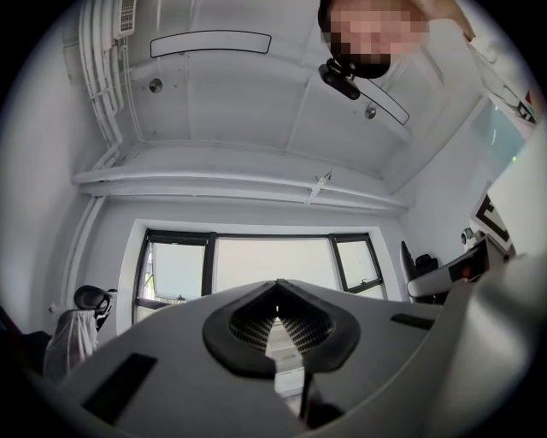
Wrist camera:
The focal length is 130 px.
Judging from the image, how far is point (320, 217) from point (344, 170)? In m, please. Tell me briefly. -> Looks like 1.36 m.
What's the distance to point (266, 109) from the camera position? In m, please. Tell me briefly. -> 1.56 m from the camera.
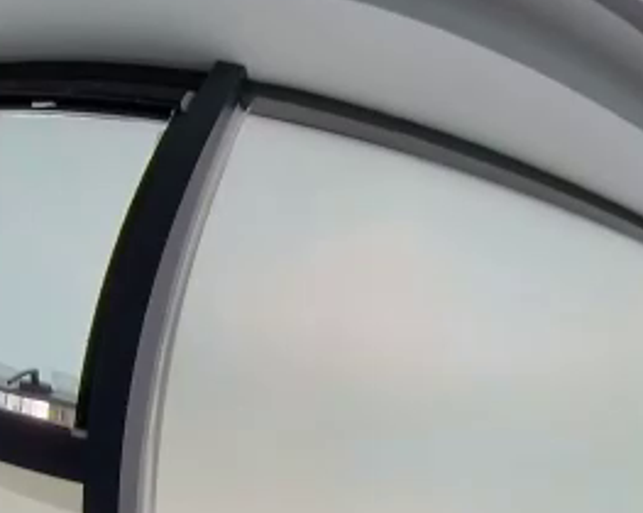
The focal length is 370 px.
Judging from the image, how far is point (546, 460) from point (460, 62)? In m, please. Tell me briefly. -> Looks like 0.97 m.
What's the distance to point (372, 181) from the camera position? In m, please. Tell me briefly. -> 0.96 m from the camera.
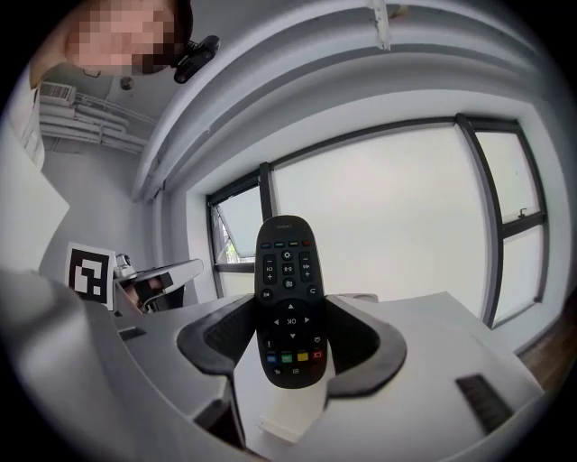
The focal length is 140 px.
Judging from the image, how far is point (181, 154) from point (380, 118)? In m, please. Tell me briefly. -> Looks like 1.57 m.
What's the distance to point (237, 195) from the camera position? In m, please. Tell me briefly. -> 1.32 m from the camera.
